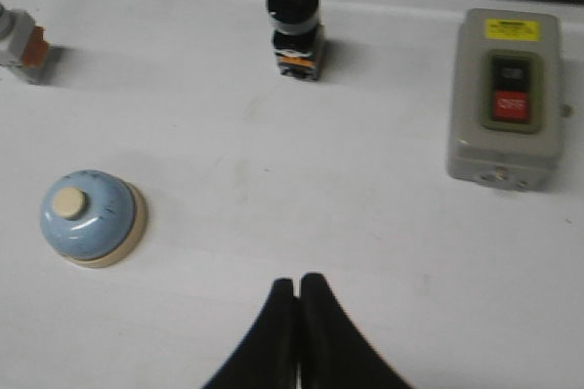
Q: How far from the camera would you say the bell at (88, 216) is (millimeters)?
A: Approximately 313 mm.
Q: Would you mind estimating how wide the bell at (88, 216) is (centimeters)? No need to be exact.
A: Approximately 6 cm.
